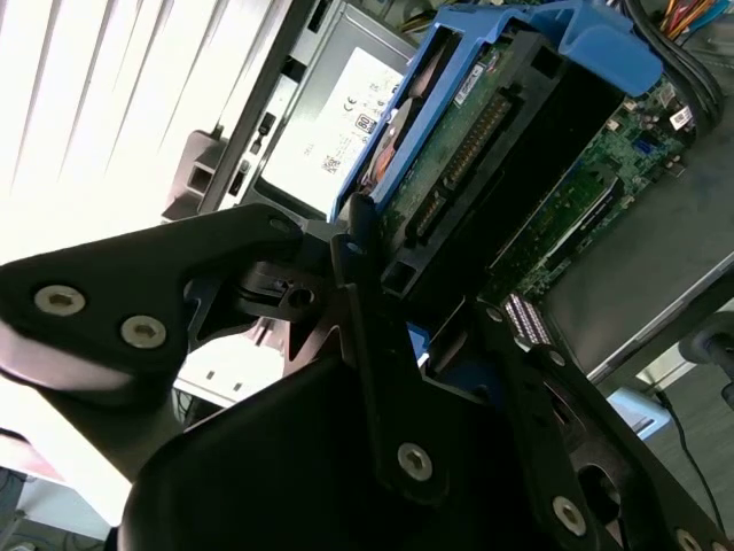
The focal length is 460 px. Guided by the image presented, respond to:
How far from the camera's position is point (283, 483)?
0.202 feet

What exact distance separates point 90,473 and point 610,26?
121 millimetres

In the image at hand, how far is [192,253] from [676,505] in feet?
0.345

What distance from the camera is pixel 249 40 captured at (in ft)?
1.305

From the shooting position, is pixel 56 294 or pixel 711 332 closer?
pixel 56 294

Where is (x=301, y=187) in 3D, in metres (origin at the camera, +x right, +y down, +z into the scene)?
(-0.043, -0.057, 0.303)

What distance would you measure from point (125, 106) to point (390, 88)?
0.295 meters

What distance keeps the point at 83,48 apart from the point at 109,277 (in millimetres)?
439

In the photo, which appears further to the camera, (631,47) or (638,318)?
(638,318)

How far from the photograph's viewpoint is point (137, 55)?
40.5 cm

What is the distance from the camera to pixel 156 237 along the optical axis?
88 mm

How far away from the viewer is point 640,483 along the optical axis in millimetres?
91

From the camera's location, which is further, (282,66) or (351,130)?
(351,130)

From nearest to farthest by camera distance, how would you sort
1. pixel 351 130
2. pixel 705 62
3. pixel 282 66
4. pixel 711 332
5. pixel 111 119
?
pixel 282 66 → pixel 351 130 → pixel 705 62 → pixel 111 119 → pixel 711 332

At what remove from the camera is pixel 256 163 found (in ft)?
0.935

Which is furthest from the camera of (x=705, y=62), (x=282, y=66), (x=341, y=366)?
(x=705, y=62)

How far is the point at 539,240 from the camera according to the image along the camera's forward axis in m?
0.423

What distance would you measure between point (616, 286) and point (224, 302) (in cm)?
40.9

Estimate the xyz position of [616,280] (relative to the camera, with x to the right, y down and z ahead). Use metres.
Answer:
(0.234, 0.007, 0.422)

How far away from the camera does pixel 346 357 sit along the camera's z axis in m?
0.086

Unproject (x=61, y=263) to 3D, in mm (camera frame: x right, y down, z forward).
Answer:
(-49, -2, 73)

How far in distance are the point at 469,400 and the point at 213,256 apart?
60mm

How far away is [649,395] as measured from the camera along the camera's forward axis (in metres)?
0.620
